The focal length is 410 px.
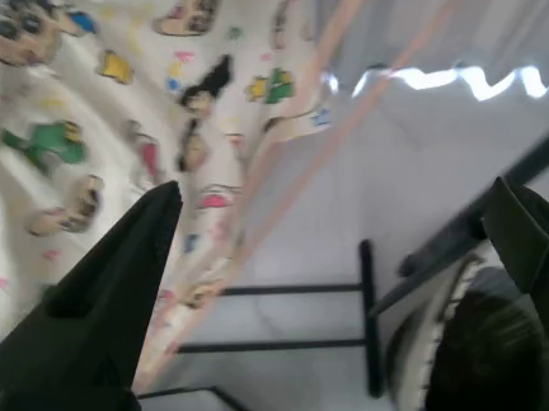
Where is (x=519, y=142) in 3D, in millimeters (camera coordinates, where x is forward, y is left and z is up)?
(1239, -769, 198)

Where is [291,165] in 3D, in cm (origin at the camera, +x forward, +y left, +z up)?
(122.9, -5.4, 11.9)

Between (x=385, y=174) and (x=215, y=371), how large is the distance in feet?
2.38

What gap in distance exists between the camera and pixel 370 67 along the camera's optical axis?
120.0 centimetres

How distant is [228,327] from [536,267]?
1.04m

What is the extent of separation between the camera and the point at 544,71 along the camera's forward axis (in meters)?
1.24

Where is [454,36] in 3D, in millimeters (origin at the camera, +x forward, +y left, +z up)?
(1110, -503, 474)

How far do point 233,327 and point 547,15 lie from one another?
1181 mm

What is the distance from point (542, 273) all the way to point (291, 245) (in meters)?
1.03

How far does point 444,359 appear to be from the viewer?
102.9cm

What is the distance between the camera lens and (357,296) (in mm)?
1122

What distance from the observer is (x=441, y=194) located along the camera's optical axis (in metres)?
1.20

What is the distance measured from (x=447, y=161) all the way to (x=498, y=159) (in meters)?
0.16

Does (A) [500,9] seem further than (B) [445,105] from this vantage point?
No

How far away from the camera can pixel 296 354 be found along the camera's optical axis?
109.5 cm

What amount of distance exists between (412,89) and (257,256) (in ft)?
2.33

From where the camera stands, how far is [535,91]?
127.2cm

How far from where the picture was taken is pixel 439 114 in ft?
4.12

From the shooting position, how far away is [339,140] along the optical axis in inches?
48.84
